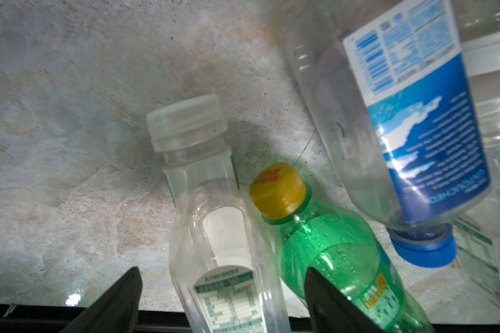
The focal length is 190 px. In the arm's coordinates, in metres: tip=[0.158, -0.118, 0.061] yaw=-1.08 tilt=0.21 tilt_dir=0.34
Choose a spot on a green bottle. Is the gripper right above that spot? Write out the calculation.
Green bottle: pixel (332, 251)
Spot straight below the gripper: (220, 278)
Gap right in the image ≈ 0.059 m
Gap up in the image ≈ 0.007 m
Image right, in the arm's axes = (cos(yaw), sin(yaw)) = (cos(-1.08), sin(-1.08)) = (0.471, -0.882)
Image up, in the arm's axes = (-sin(yaw), cos(yaw)) = (0.882, 0.471)
Move = gap right × image right + gap up × image up = 0.059 × (0.471, -0.882) + 0.007 × (0.882, 0.471) = (0.034, -0.049) m
New position = tip + move = (0.158, -0.118) + (0.034, -0.049) = (0.192, -0.167) m
Distance to move = √(0.034² + (-0.049)²) = 0.060 m
Lined up (within 0.02 m)? 0.060 ≥ 0.02, so no
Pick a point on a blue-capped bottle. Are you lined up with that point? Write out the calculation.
Blue-capped bottle: pixel (415, 123)
Spot straight below the gripper: (220, 278)
Gap right in the image ≈ 0.082 m
Gap up in the image ≈ 0.069 m
Image right, in the arm's axes = (cos(yaw), sin(yaw)) = (cos(-1.08), sin(-1.08)) = (0.471, -0.882)
Image up, in the arm's axes = (-sin(yaw), cos(yaw)) = (0.882, 0.471)
Move = gap right × image right + gap up × image up = 0.082 × (0.471, -0.882) + 0.069 × (0.882, 0.471) = (0.099, -0.040) m
New position = tip + move = (0.158, -0.118) + (0.099, -0.040) = (0.257, -0.158) m
Distance to move = √(0.099² + (-0.040)²) = 0.107 m
Lined up (within 0.02 m)? 0.107 ≥ 0.02, so no
